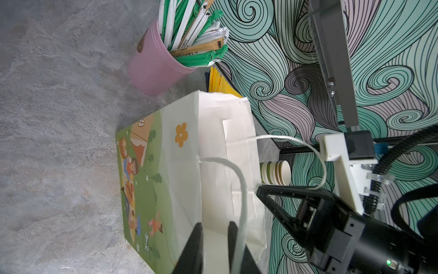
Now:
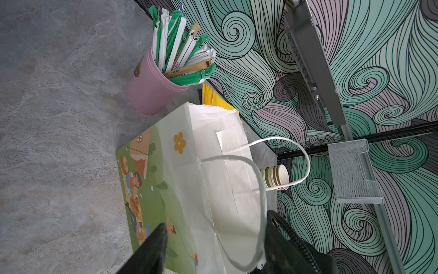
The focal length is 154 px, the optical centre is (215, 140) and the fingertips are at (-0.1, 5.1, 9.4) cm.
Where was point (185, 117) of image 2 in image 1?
[193, 107]
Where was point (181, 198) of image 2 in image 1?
[173, 196]
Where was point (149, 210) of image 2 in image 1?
[142, 200]
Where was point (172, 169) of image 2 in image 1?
[169, 162]
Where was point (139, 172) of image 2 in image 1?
[137, 158]
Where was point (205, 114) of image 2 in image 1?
[214, 102]
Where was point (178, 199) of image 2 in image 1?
[170, 196]
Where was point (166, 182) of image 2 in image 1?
[161, 174]
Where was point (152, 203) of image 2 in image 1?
[145, 193]
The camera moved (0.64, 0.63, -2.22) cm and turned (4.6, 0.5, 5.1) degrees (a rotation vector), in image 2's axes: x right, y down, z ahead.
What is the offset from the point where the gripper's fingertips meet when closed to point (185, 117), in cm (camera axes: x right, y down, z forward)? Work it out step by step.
Same point in image 1: (193, 107)
Lens distortion: small
With the camera's turn undone = (193, 107) rotated by (-4.6, -0.5, -5.1) degrees = (190, 122)
Parallax in x = 190 - 185 = 5 px, too small to triangulate
Estimated depth ≈ 18.2 cm
Right of the camera = (x - centre x) × depth / focal length = (185 - 215) × 18.2 / 154 = -3.5 cm
Down from the camera = (y - centre y) × depth / focal length = (117 - 140) × 18.2 / 154 = -2.7 cm
From the fingertips = (right, down, depth) - fingertips = (-3.5, -2.7, 18.2) - (-0.1, 5.1, 9.4) = (-3.4, -7.8, 8.8) cm
Between the fingers? no
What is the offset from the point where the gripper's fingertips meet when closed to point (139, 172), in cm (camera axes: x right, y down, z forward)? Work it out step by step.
Same point in image 1: (137, 158)
Lens distortion: small
With the camera's turn undone = (137, 158) rotated by (-4.6, -0.5, -5.1) degrees = (137, 178)
Parallax in y = 178 - 172 = 6 px, too small to triangulate
Estimated depth ≈ 28.1 cm
Right of the camera ≈ -14.0 cm
Down from the camera ≈ 5.3 cm
From the fingertips = (right, down, depth) - fingertips = (-14.0, 5.3, 28.1) - (-0.1, 5.1, 9.4) = (-13.9, 0.2, 18.7) cm
Between the fingers? no
